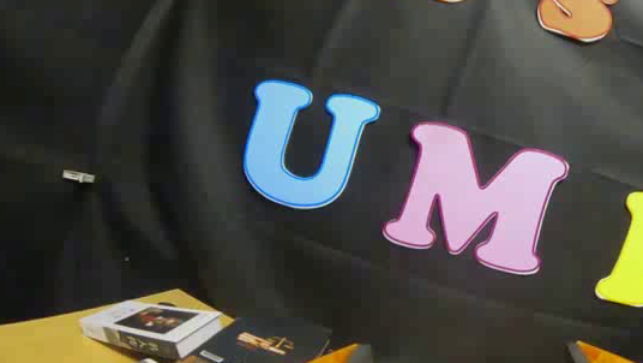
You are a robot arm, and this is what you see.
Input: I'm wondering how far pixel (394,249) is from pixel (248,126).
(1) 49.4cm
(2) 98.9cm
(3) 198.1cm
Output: (1)
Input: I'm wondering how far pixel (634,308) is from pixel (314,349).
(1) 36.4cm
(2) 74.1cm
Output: (2)
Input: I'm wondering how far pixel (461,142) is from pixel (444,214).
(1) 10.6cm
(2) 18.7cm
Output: (2)
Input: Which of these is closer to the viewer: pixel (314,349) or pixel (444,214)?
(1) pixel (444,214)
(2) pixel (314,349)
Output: (2)
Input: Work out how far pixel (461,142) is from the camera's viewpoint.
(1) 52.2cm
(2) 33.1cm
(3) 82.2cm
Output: (3)
